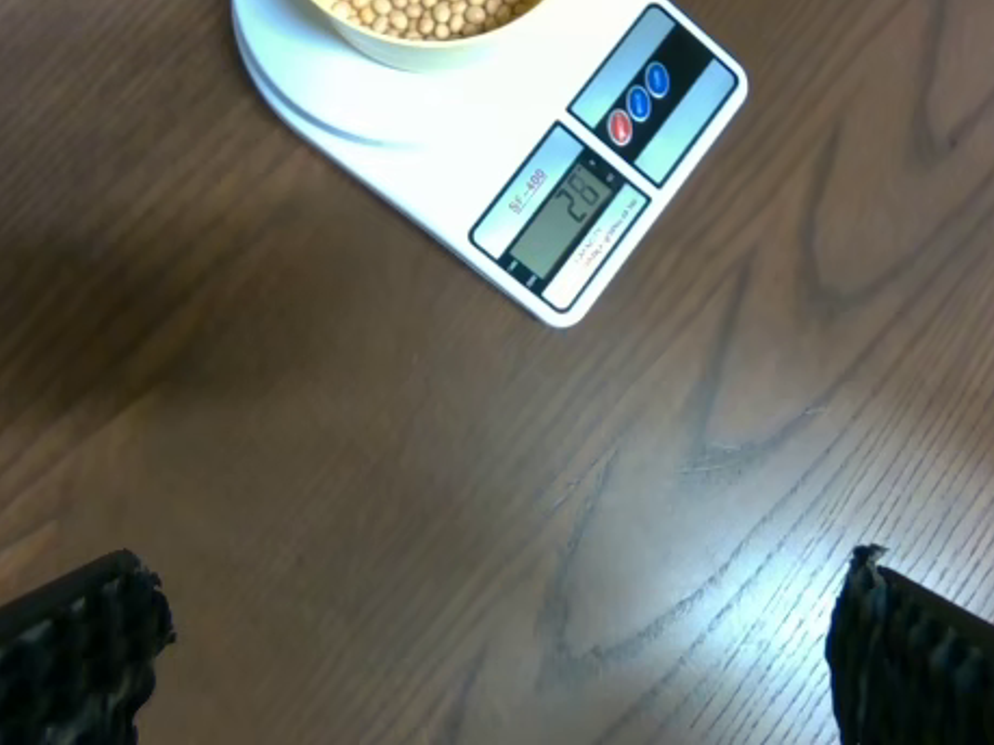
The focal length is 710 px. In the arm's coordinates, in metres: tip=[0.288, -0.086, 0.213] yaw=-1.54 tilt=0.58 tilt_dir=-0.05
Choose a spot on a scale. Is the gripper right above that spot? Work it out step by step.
Scale: pixel (533, 148)
Where the gripper would land: (474, 492)
Offset right in the image ≈ 0.023 m
Offset up in the image ≈ 0.149 m
Image right, in the arm's axes = (cos(yaw), sin(yaw)) = (cos(-1.54), sin(-1.54)) = (0.031, -1.000)
Image up, in the arm's axes = (-sin(yaw), cos(yaw)) = (1.000, 0.031)
Move = offset right * image right + offset up * image up = 0.023 * (0.031, -1.000) + 0.149 * (1.000, 0.031) = (0.150, -0.018) m
New position = tip + move = (0.288, -0.086) + (0.150, -0.018) = (0.438, -0.104) m
Length of the move = sqrt(0.150^2 + (-0.018)^2) = 0.151 m
Lined up (within 0.02 m)? 0.151 >= 0.02, so no
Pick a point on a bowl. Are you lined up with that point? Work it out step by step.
Bowl: pixel (414, 55)
Where the gripper would land: (474, 492)
Offset right in the image ≈ -0.026 m
Offset up in the image ≈ 0.164 m
Image right, in the arm's axes = (cos(yaw), sin(yaw)) = (cos(-1.54), sin(-1.54)) = (0.031, -1.000)
Image up, in the arm's axes = (-sin(yaw), cos(yaw)) = (1.000, 0.031)
Move = offset right * image right + offset up * image up = -0.026 * (0.031, -1.000) + 0.164 * (1.000, 0.031) = (0.163, 0.031) m
New position = tip + move = (0.288, -0.086) + (0.163, 0.031) = (0.451, -0.055) m
Length of the move = sqrt(0.163^2 + 0.031^2) = 0.166 m
Lined up (within 0.02 m)? 0.166 >= 0.02, so no
